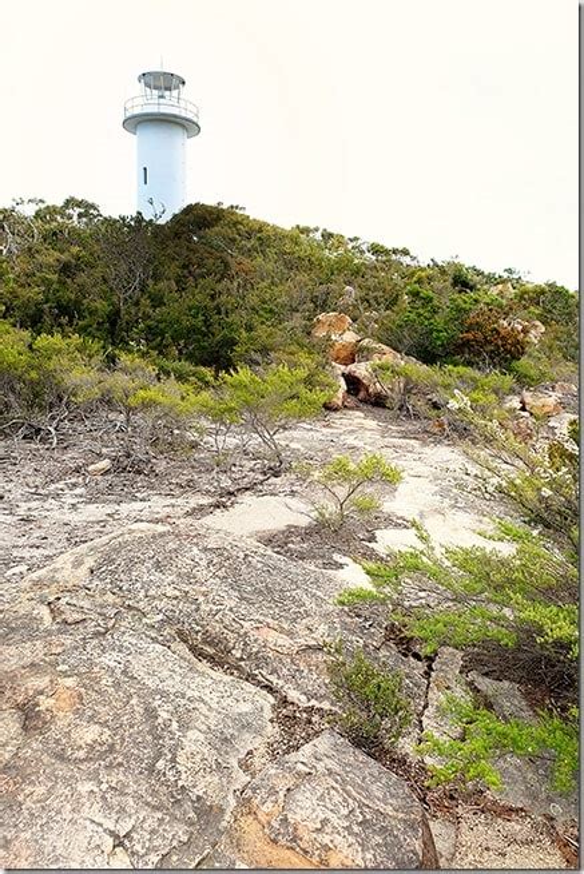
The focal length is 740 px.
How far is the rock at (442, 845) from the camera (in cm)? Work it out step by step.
Endpoints: (435, 818), (448, 866)
Physical size: about 19.3 cm
Size in the image = sqrt((448 - 435)^2 + (866 - 818)^2) = 50 px
Depth = focal length * physical size / size in the image = 740 * 19.3 / 50 = 285.6 cm
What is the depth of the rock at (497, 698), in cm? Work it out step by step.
Endpoints: (474, 670), (524, 720)
Physical size: about 35.9 cm
Size in the image = sqrt((524 - 474)^2 + (720 - 670)^2) = 71 px
Depth = focal length * physical size / size in the image = 740 * 35.9 / 71 = 374.2 cm
